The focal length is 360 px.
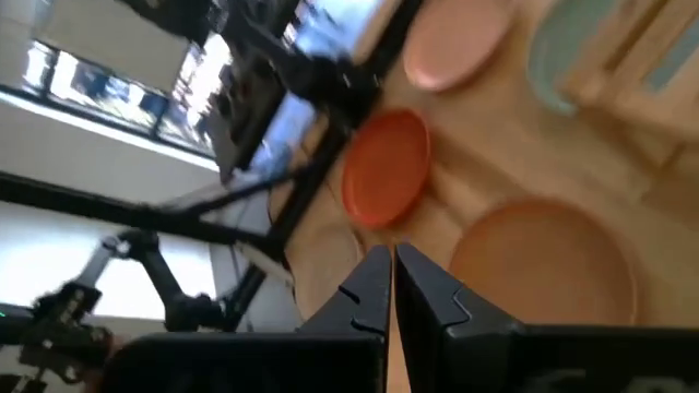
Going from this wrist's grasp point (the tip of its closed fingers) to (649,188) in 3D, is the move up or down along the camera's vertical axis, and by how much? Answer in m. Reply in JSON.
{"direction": "up", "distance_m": 0.026}

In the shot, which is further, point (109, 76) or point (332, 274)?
point (109, 76)

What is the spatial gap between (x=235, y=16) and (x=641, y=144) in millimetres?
638

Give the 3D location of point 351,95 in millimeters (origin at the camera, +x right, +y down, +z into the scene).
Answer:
(-8, -192, 669)

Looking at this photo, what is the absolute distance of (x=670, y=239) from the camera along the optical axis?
29.1 centimetres

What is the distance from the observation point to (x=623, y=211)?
1.057 ft

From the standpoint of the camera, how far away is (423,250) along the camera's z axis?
1.610ft

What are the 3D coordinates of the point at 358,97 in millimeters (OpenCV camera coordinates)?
(6, -190, 675)

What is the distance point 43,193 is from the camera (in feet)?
1.791

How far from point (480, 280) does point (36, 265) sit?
2.945 meters

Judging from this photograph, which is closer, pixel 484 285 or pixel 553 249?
pixel 553 249

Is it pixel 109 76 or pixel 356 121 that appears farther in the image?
pixel 109 76

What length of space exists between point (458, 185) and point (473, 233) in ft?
0.263

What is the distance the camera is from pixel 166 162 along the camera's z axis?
10.417 ft

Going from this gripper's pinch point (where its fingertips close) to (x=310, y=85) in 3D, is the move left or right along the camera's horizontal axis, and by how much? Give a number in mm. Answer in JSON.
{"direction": "left", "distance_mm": 90}

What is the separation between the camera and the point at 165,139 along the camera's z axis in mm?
3179

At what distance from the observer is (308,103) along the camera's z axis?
0.668m

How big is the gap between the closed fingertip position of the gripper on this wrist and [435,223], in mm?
391

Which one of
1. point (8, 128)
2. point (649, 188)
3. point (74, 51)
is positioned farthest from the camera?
point (8, 128)

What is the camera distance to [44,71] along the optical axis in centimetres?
264.2

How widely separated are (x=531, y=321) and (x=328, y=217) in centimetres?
42.2

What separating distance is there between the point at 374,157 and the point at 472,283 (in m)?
0.289

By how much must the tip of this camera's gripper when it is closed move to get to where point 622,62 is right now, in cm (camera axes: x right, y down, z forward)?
(14.1, -9.5, 9.0)

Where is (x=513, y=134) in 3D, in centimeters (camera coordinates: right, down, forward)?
(19.3, -7.6, 43.1)

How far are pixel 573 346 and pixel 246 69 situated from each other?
1223mm

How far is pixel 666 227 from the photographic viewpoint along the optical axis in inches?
11.63

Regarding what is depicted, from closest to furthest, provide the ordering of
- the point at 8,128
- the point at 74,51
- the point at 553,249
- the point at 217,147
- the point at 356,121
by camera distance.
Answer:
1. the point at 553,249
2. the point at 356,121
3. the point at 217,147
4. the point at 74,51
5. the point at 8,128
